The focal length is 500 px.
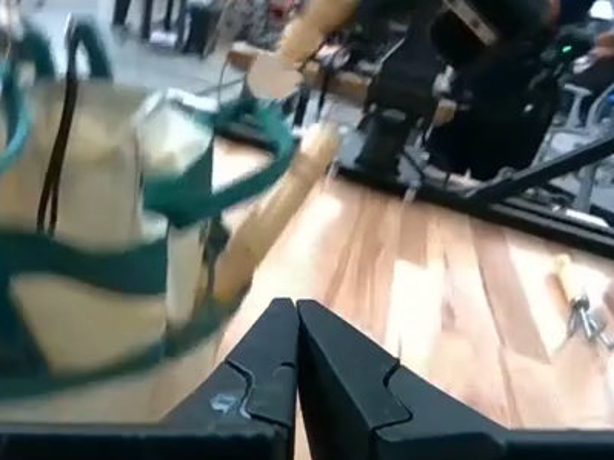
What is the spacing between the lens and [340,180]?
71.2cm

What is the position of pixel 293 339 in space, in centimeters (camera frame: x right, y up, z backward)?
(-0.3, -1.8, -8.4)

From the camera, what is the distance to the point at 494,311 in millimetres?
495

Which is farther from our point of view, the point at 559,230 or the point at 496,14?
the point at 559,230

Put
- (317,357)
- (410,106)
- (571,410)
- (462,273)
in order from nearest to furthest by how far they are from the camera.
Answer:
(317,357), (571,410), (462,273), (410,106)

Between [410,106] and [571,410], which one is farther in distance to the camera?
[410,106]

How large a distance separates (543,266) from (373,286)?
0.279 meters

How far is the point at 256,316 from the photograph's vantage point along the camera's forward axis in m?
0.371

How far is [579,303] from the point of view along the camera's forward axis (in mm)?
551

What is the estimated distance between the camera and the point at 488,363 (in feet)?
1.348

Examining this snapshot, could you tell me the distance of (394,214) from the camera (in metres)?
0.651

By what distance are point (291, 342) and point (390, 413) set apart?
2.5 centimetres

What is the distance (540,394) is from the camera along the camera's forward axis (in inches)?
15.51

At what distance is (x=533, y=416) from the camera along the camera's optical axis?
0.368 m

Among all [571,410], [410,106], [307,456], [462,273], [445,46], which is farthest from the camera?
[410,106]

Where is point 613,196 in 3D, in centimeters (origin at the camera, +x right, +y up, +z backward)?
(41.9, 4.6, -73.9)

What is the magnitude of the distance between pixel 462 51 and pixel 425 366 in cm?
22.1

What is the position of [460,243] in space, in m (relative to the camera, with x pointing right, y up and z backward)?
(0.183, -0.017, -0.626)

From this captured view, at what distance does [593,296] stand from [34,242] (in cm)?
61.3

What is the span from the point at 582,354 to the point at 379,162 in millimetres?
351

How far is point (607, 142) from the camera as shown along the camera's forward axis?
0.659 meters

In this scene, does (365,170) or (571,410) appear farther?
(365,170)

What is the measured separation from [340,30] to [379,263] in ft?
0.946
